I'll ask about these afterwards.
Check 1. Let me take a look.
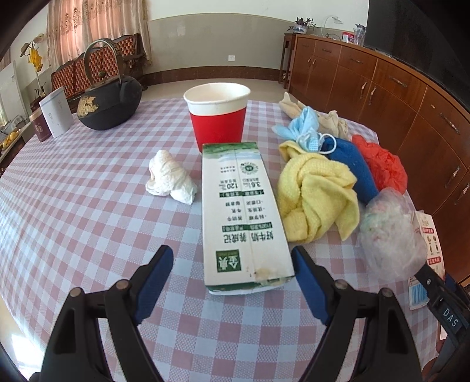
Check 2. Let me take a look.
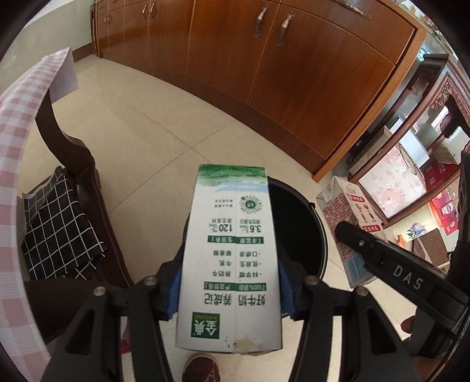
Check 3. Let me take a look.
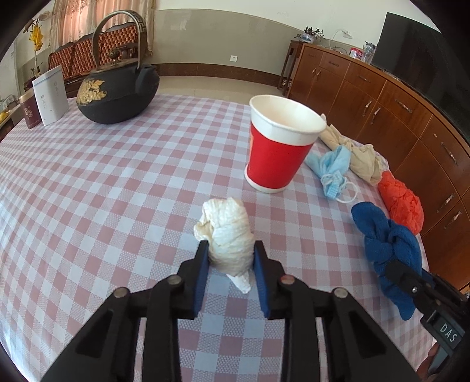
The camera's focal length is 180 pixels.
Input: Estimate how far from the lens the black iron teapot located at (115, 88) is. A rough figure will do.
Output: around 17 centimeters
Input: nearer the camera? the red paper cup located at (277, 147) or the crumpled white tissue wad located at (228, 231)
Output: the crumpled white tissue wad
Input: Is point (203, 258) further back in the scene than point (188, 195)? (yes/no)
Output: no
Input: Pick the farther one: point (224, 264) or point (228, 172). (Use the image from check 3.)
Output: point (228, 172)
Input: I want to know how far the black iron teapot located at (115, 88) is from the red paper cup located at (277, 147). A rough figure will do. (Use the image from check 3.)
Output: around 22 centimeters
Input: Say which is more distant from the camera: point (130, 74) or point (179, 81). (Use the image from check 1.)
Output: point (179, 81)
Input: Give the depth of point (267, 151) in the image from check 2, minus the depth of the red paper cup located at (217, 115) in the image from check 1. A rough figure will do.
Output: 54 centimeters
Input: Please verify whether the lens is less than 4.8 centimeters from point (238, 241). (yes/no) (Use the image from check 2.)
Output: no
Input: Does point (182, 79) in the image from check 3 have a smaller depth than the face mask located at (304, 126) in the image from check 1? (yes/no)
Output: no
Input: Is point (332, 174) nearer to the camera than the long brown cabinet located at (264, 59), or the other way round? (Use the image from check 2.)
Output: the long brown cabinet located at (264, 59)
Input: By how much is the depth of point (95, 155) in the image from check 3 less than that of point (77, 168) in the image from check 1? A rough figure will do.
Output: 3 centimeters
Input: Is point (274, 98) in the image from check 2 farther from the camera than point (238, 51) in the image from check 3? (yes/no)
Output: no
